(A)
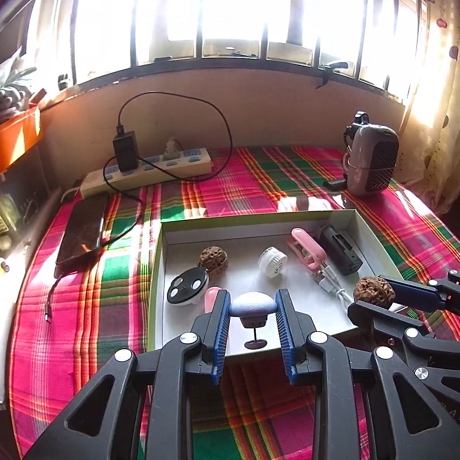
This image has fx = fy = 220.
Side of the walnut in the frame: right.
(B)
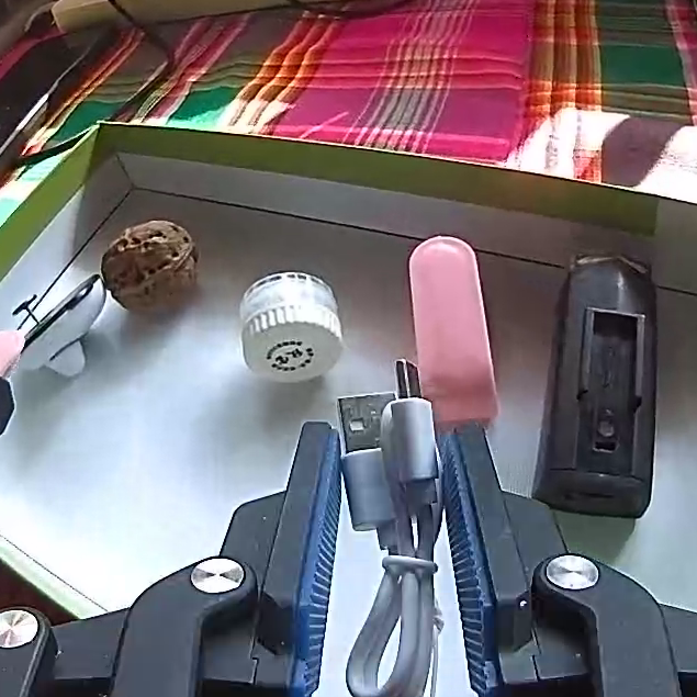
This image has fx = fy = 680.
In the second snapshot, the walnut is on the left.
